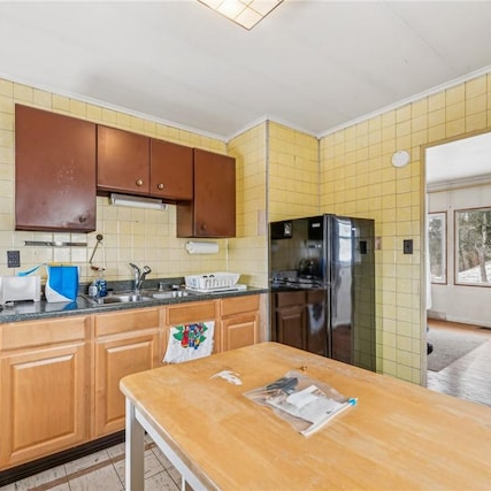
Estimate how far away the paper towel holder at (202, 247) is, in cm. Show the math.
Edges: (185, 247), (219, 247)
Actual size: about 34.1 cm
Apparent size = 219 - 185 = 34 px
Focal length: about 310 px
Distance from the camera = focal length * actual size / apparent size = 310 * 34.1 / 34 = 310.9 cm
